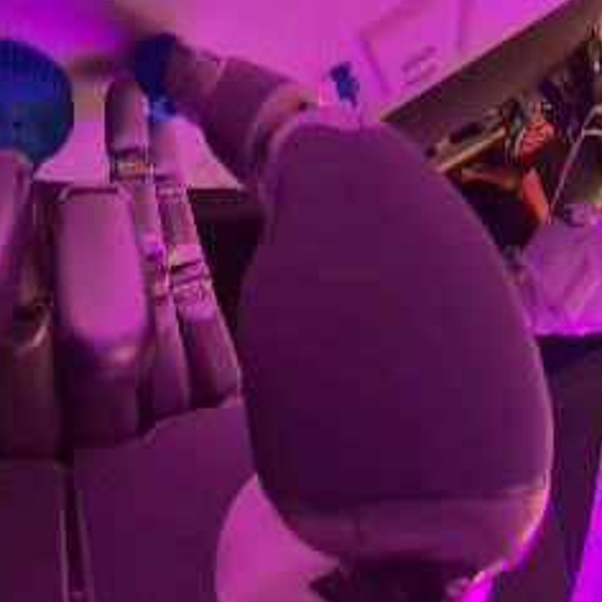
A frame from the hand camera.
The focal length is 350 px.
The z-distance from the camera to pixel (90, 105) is 112 millimeters.
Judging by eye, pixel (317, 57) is 158 millimeters from the camera.
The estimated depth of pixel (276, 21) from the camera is 114 millimeters.
